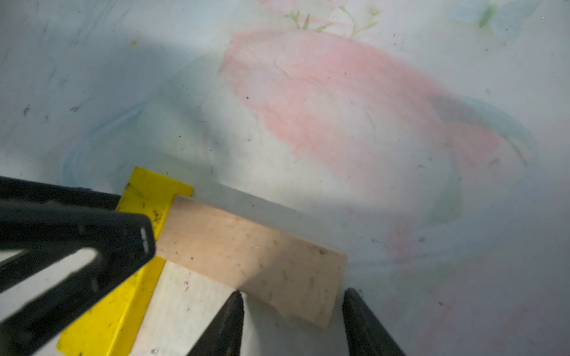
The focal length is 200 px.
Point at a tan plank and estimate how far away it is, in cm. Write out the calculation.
Position in the image: (289, 271)
Opposite edges: (164, 224), (338, 292)
Span in pixels = sqrt((338 - 164)^2 + (292 - 224)^2) = 187 px
Actual span ≈ 8.8 cm
Depth = focal length * actual span / span in pixels = 200 * 8.8 / 187 = 9.4 cm
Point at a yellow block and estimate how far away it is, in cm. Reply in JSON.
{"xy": [101, 334], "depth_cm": 9.5}
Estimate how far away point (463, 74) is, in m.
0.115
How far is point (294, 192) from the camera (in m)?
0.111
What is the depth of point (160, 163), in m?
0.125
